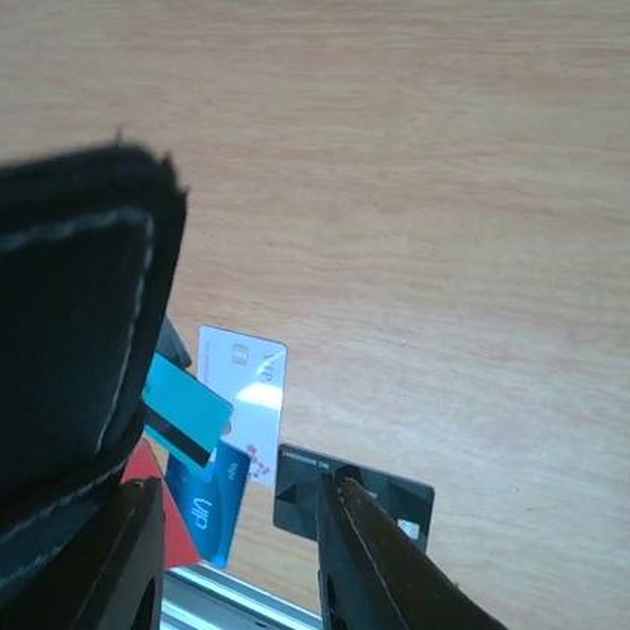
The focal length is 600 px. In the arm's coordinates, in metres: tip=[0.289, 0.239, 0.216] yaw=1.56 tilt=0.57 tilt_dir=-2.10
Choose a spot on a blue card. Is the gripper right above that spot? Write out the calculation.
Blue card: pixel (207, 498)
Going straight down, the gripper lands at: (463, 301)
Gap right in the picture ≈ -0.140 m
Gap up in the picture ≈ -0.136 m
Picture right, in the arm's axes = (cos(yaw), sin(yaw)) = (cos(1.56), sin(1.56)) = (0.011, 1.000)
Picture up, in the arm's axes = (-sin(yaw), cos(yaw)) = (-1.000, 0.011)
Move = gap right × picture right + gap up × picture up = -0.140 × (0.011, 1.000) + (-0.136) × (-1.000, 0.011) = (0.134, -0.141) m
New position = tip + move = (0.289, 0.239) + (0.134, -0.141) = (0.423, 0.098) m
Distance to move = √(0.134² + (-0.141)²) = 0.195 m
Lined up (within 0.02 m)? 0.195 ≥ 0.02, so no
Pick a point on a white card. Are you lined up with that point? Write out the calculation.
White card: pixel (242, 369)
Going straight down, the gripper lands at: (463, 301)
Gap right in the picture ≈ -0.114 m
Gap up in the picture ≈ -0.049 m
Picture right, in the arm's axes = (cos(yaw), sin(yaw)) = (cos(1.56), sin(1.56)) = (0.011, 1.000)
Picture up, in the arm's axes = (-sin(yaw), cos(yaw)) = (-1.000, 0.011)
Move = gap right × picture right + gap up × picture up = -0.114 × (0.011, 1.000) + (-0.049) × (-1.000, 0.011) = (0.048, -0.115) m
New position = tip + move = (0.289, 0.239) + (0.048, -0.115) = (0.337, 0.124) m
Distance to move = √(0.048² + (-0.115)²) = 0.125 m
Lined up (within 0.02 m)? 0.125 ≥ 0.02, so no
